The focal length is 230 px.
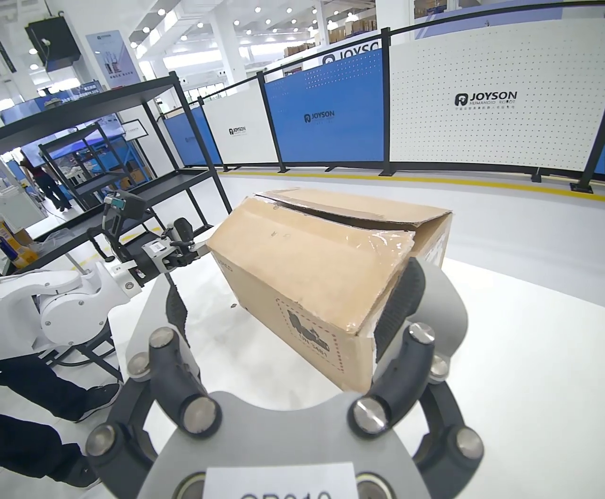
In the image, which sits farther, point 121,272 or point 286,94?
point 286,94

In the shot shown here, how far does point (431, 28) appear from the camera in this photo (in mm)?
1584

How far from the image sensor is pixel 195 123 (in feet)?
2.776

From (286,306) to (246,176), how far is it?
125.75 inches

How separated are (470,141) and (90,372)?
2.941 metres

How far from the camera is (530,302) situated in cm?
33.6

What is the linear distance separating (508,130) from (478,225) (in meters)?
0.923

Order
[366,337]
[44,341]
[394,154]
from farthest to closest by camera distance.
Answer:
1. [394,154]
2. [44,341]
3. [366,337]

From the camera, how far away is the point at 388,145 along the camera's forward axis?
221.1 centimetres

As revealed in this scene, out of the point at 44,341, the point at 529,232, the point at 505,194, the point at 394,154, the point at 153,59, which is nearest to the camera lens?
the point at 44,341

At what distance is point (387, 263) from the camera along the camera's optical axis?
231 mm

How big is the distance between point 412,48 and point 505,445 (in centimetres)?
241.5

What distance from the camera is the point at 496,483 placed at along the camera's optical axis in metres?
0.200

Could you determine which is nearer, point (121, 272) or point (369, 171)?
point (121, 272)

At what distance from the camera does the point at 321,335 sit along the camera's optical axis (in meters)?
0.250

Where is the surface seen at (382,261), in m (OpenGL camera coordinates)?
(0.088, -0.014, -0.235)

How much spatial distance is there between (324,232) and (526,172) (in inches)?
93.51

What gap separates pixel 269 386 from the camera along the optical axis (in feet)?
1.119

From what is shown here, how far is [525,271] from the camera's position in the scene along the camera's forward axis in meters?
1.066

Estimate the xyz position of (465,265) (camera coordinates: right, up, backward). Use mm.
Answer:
(322, -32, -422)

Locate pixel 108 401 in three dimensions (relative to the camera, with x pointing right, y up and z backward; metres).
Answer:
(-0.741, -0.601, -0.866)

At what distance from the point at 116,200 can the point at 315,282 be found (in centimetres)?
32.2
